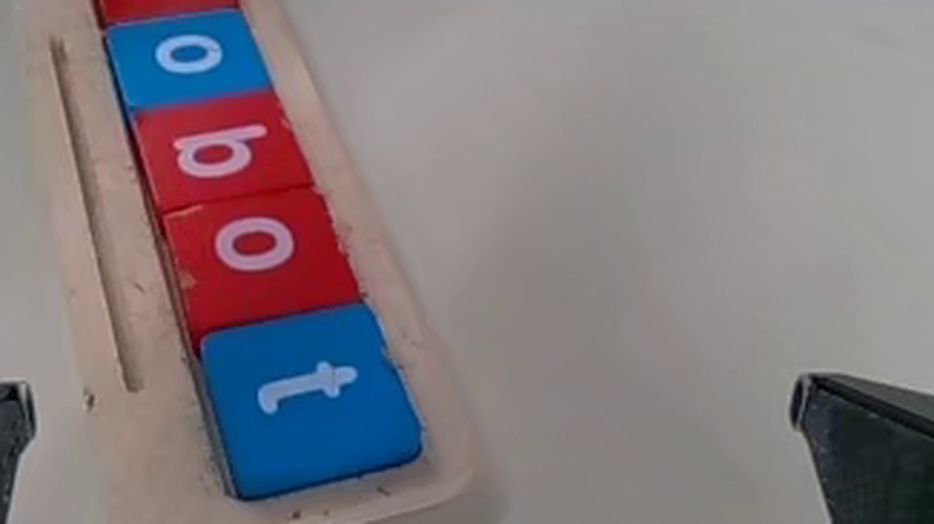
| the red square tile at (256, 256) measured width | 3.1 cm |
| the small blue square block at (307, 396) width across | 3.2 cm |
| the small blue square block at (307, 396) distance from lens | 19.2 cm |
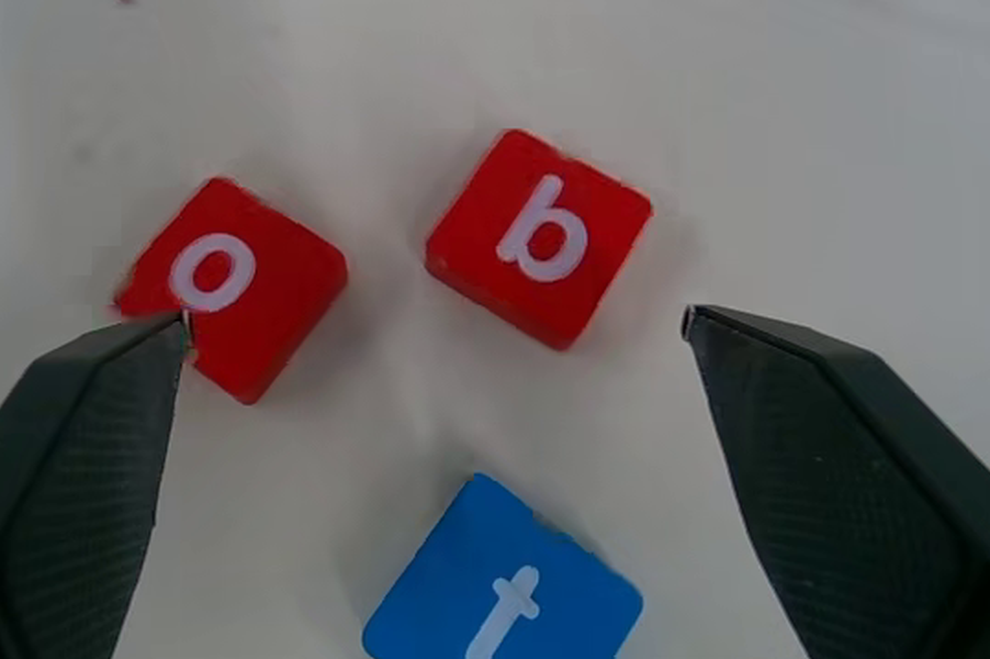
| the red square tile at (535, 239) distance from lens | 13.5 cm |
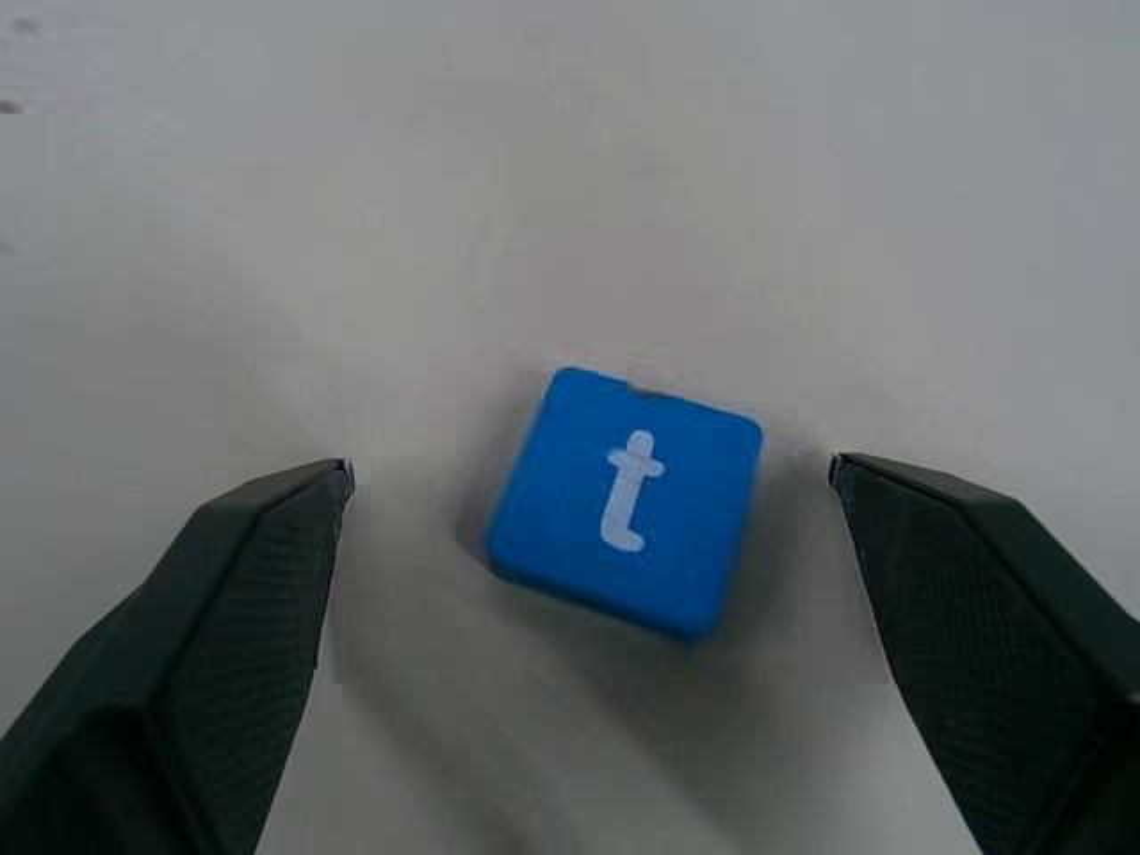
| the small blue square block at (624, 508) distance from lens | 10.1 cm |
